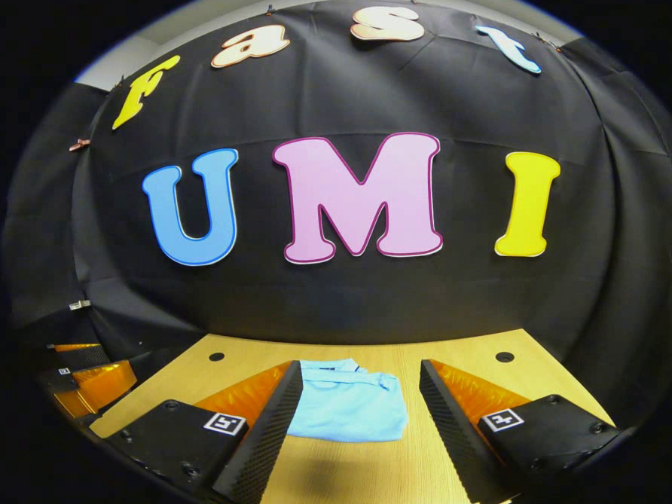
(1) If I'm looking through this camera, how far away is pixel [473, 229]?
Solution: around 48.3 cm
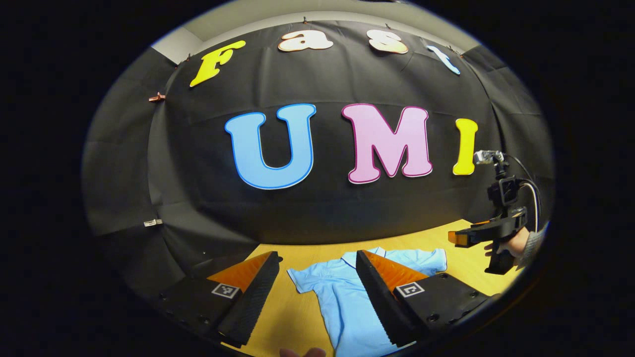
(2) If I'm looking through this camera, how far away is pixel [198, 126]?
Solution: around 49.8 cm
